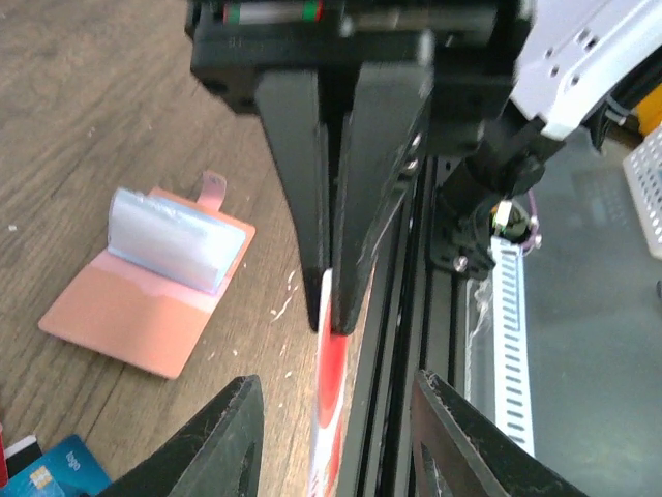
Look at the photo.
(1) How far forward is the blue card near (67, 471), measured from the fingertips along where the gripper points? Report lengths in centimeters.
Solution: 10.0
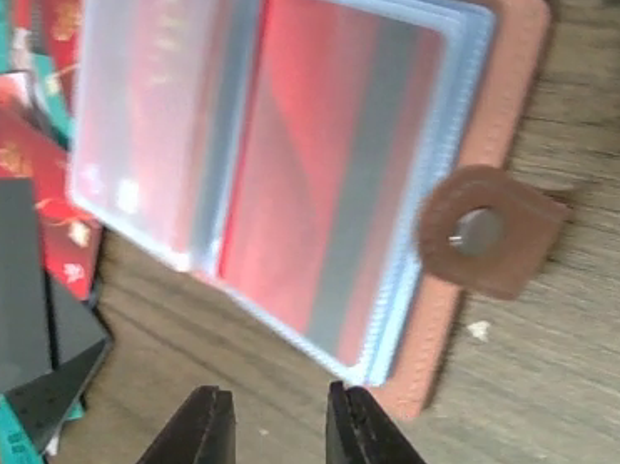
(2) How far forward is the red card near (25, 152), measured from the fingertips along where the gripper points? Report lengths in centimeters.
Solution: 18.7
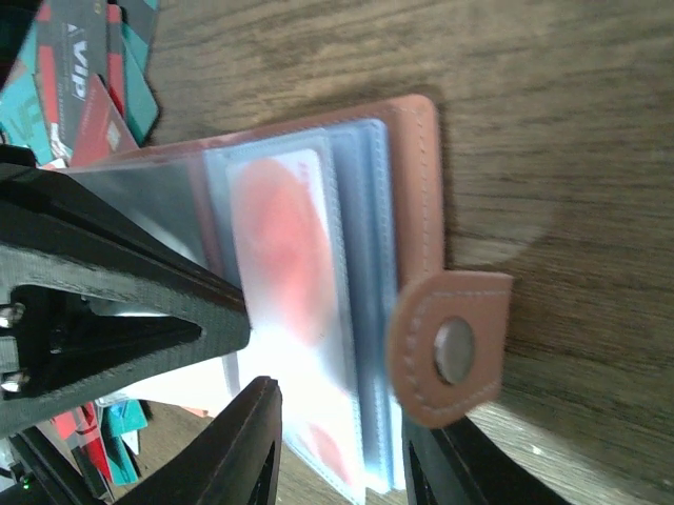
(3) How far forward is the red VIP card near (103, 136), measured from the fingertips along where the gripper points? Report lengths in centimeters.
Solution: 11.1
